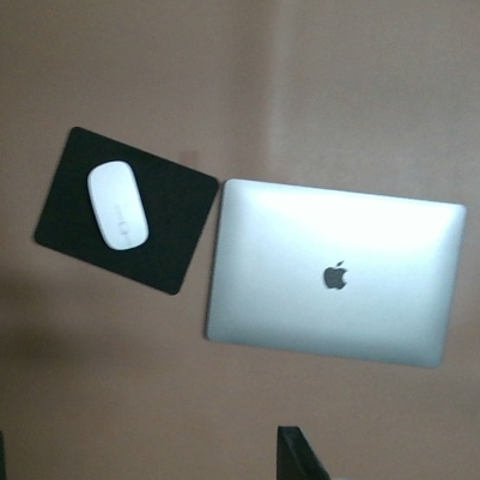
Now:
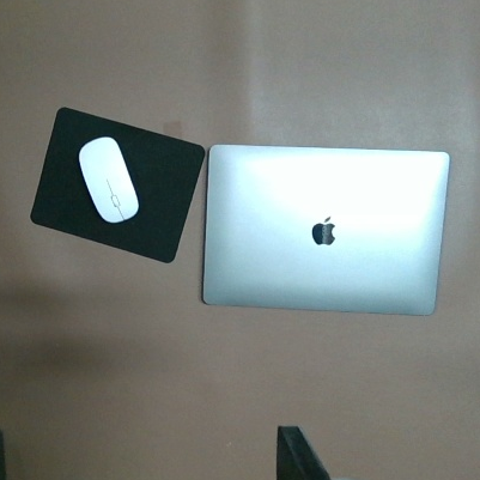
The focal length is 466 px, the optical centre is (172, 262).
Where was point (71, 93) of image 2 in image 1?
[85, 113]
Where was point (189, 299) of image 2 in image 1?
[192, 334]
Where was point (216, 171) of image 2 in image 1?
[229, 206]
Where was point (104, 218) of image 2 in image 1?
[111, 244]
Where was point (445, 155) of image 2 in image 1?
[462, 208]
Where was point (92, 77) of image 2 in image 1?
[109, 98]
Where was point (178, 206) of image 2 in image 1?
[188, 238]
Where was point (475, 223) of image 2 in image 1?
out of view
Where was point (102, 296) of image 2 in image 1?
[101, 324]
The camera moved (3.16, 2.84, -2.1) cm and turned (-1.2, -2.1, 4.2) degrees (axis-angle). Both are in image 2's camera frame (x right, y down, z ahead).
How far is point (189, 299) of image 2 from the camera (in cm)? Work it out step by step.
Same point in image 1: (192, 334)
Lens distortion: small
With the camera's turn undone = (192, 334) rotated by (1.2, 2.1, -4.2) degrees = (214, 322)
Disparity in x = 214 − 189 = 25 px
Pixels from centre = 214 − 172 = 42 px
Depth = (focal length × move right − pixels from centre × move ahead) ÷ disparity = (466 × 3.16 − 42 × (-2.1)) ÷ 25 = (1472.56 − (-88.2)) ÷ 25 = 1560.76 ÷ 25 = 62.4 cm
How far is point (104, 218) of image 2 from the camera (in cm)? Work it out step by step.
Same point in image 1: (111, 244)
Lens distortion: small
With the camera's turn undone = (111, 244) rotated by (1.2, 2.1, -4.2) degrees = (127, 238)
Disparity in x = 127 − 104 = 23 px
Pixels from centre = 127 − 172 = -45 px
Depth = (focal length × move right − pixels from centre × move ahead) ÷ disparity = (466 × 3.16 − (-45) × (-2.1)) ÷ 23 = (1472.56 − 94.5) ÷ 23 = 1378.06 ÷ 23 = 59.9 cm
